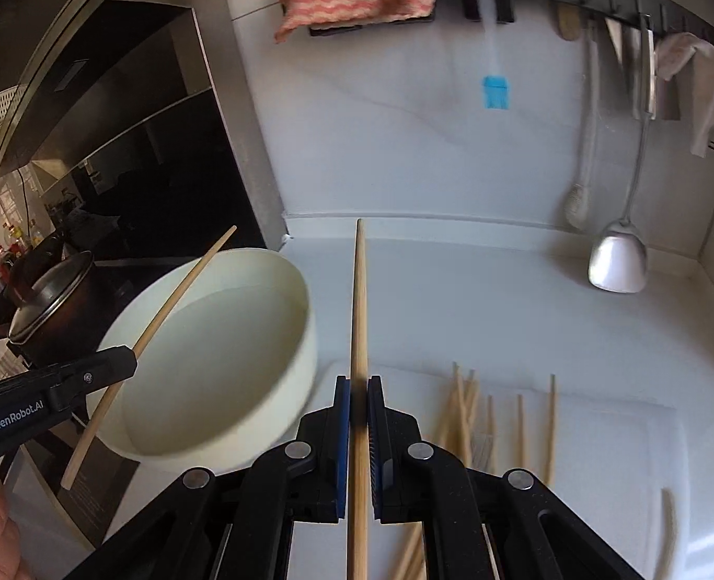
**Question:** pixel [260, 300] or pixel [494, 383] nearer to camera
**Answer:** pixel [494, 383]

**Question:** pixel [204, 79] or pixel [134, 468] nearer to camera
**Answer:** pixel [134, 468]

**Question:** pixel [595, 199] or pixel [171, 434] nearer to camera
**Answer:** pixel [171, 434]

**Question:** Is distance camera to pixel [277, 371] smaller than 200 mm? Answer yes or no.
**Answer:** no

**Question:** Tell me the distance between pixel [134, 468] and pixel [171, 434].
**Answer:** 84 mm

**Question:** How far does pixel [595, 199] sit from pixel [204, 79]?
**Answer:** 559 mm

